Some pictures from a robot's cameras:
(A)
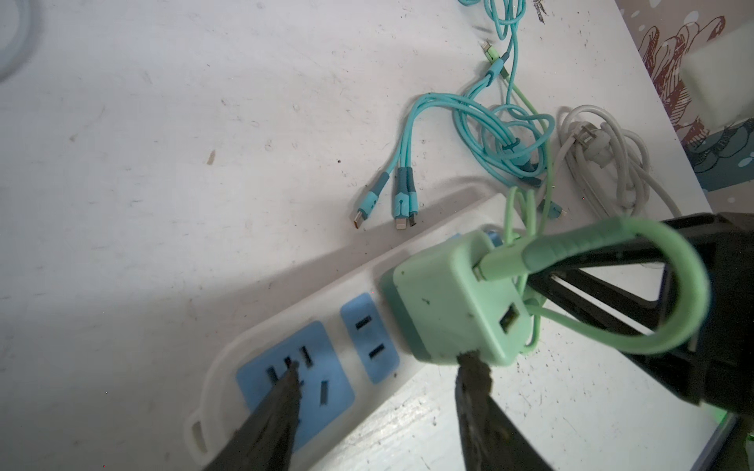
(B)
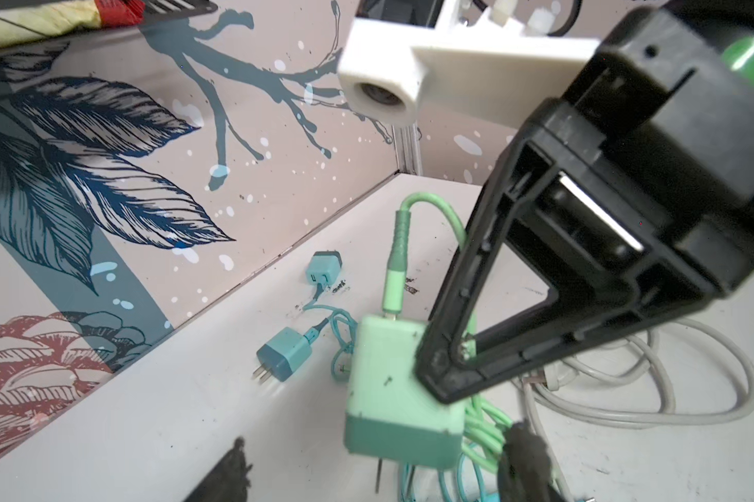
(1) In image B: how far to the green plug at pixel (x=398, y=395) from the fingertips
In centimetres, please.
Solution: 2.6 centimeters
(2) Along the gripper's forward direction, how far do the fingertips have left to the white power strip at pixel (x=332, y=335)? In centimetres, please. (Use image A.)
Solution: 2.0 centimeters
